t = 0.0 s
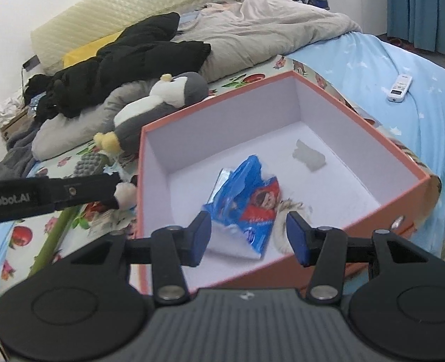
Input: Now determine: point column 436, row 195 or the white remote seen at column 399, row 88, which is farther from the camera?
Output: white remote seen at column 399, row 88
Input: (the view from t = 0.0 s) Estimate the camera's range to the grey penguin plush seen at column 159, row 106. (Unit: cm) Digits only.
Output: 58.8
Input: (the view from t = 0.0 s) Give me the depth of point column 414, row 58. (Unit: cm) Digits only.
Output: 58.8
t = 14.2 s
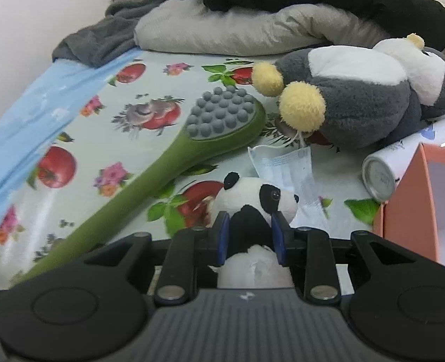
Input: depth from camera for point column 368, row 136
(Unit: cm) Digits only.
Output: 24.8
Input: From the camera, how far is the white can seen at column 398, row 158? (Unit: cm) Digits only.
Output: 22.8
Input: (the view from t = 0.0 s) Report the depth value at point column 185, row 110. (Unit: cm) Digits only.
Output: 46.4
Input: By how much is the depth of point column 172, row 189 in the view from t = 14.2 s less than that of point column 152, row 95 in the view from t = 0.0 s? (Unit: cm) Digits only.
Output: 30.0
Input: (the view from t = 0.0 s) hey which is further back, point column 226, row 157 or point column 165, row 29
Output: point column 165, row 29
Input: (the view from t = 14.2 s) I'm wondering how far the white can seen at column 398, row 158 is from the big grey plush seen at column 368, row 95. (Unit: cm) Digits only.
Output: 7.4
